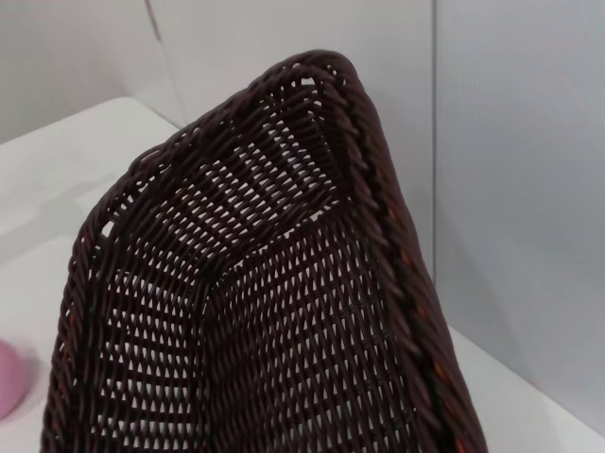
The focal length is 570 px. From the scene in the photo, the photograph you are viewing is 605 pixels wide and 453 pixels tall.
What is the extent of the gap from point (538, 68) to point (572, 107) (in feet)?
0.08

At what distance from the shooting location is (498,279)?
0.36 m

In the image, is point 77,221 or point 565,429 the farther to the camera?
point 77,221

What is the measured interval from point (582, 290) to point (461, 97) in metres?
0.12

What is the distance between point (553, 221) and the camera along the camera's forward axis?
0.981 ft

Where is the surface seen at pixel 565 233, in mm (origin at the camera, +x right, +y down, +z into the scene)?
(132, 3, 297)

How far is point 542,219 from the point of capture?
304 mm

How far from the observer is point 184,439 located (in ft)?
1.24

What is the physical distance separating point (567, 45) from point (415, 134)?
0.383 feet

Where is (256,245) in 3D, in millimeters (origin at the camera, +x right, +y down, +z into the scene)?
(-41, 14, 442)

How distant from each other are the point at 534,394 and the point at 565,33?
0.809ft

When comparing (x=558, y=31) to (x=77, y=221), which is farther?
(x=77, y=221)

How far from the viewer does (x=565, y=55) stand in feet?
0.81

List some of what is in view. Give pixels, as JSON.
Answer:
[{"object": "basket", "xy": [275, 312]}]

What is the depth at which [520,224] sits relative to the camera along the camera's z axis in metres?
0.32

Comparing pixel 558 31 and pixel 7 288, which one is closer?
pixel 558 31

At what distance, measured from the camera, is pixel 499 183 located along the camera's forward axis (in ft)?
1.03

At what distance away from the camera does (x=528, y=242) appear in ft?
1.05
